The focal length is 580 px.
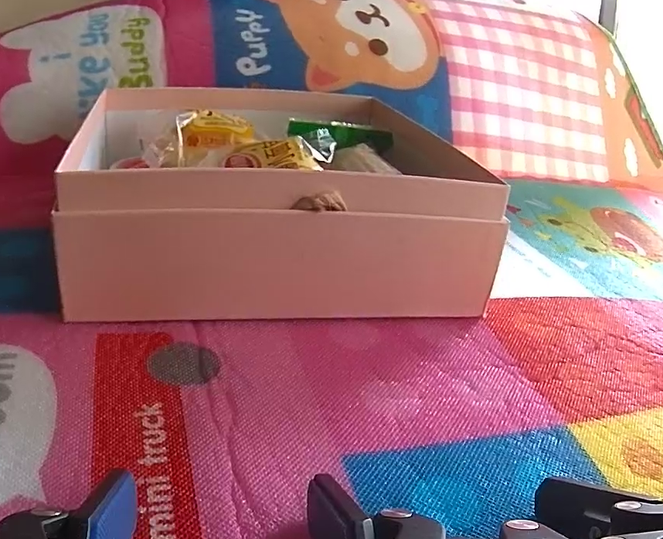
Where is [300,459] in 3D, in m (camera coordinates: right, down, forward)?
(-0.009, 0.061, 0.180)

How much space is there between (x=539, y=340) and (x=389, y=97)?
261mm

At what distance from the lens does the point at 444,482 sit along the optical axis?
0.181 m

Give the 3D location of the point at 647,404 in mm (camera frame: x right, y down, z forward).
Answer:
(153, 57, 242)

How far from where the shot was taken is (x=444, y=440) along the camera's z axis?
0.654 feet

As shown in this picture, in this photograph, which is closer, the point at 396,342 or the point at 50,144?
the point at 396,342

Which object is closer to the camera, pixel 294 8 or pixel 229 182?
pixel 229 182

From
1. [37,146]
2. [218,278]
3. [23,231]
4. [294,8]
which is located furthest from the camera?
[294,8]

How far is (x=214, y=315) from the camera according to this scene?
242mm

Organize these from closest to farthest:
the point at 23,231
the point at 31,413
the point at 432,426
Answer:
1. the point at 31,413
2. the point at 432,426
3. the point at 23,231

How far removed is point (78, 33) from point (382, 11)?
0.257 m

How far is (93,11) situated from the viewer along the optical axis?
0.424 m

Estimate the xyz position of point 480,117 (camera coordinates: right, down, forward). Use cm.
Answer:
(13.4, -13.6, 49.2)

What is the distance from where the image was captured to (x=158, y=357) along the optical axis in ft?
0.705

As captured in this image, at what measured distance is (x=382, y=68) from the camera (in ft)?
1.523

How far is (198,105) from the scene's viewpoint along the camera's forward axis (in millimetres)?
385

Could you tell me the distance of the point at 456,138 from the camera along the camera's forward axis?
1.586ft

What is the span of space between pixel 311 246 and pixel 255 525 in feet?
0.394

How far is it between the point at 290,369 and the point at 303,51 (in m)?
0.308

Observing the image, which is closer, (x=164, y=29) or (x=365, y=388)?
(x=365, y=388)

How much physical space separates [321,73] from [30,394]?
349 millimetres

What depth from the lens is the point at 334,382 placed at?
220 mm

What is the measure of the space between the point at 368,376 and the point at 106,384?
0.101 metres
